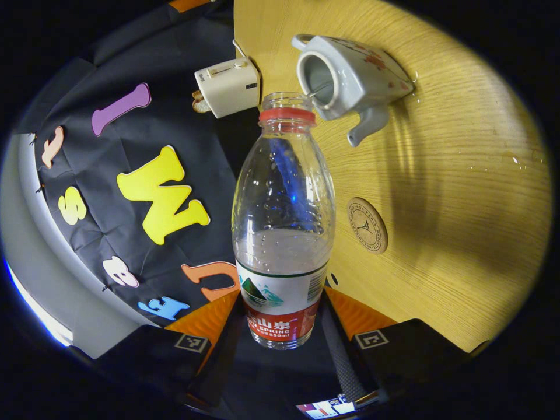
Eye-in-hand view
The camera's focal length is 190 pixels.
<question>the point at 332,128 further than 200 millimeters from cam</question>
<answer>Yes</answer>
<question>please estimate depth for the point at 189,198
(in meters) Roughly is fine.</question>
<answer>Around 0.60 meters</answer>
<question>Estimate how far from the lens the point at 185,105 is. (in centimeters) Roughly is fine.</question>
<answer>Around 50 centimeters</answer>
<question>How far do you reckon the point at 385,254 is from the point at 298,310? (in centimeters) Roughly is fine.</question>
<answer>Around 23 centimeters</answer>
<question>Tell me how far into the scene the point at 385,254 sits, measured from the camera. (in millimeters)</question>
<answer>Around 263 millimeters</answer>
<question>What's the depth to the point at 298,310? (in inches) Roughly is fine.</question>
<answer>Around 4 inches</answer>
